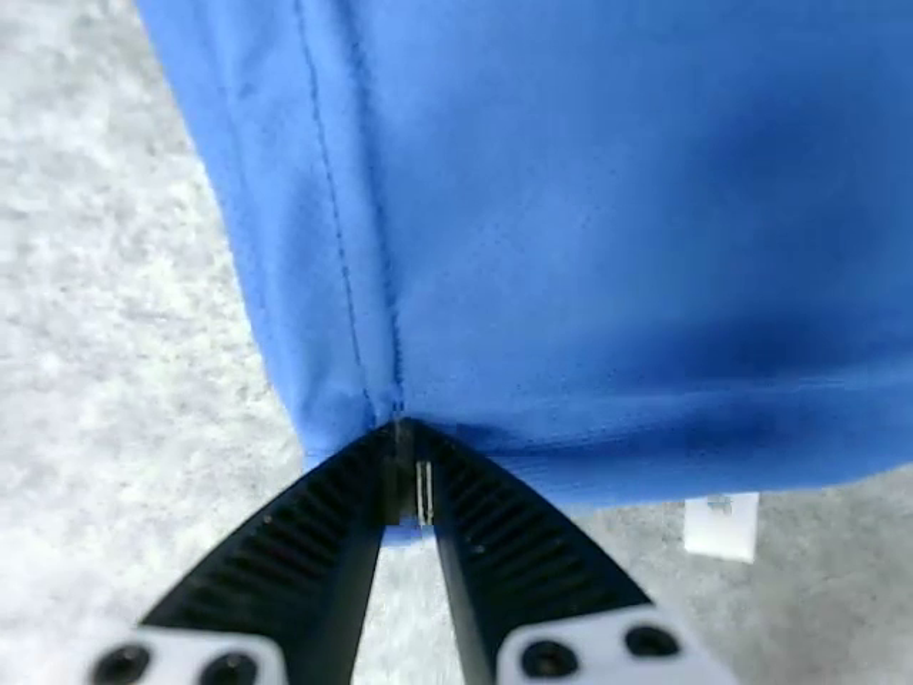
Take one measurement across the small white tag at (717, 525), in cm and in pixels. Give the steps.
Physical size: about 1.6 cm
Opposite edges: (684, 523), (756, 528)
Size in pixels = sqrt((756 - 684)^2 + (528 - 523)^2) = 72 px
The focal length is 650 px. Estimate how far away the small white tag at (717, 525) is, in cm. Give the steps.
Depth = focal length * physical size / size in pixels = 650 * 1.6 / 72 = 14.4 cm
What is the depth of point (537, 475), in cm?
12.7
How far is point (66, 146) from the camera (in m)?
0.097
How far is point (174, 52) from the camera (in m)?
0.090
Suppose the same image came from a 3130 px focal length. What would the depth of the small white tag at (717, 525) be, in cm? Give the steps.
Depth = focal length * physical size / size in pixels = 3130 * 1.6 / 72 = 69.6 cm
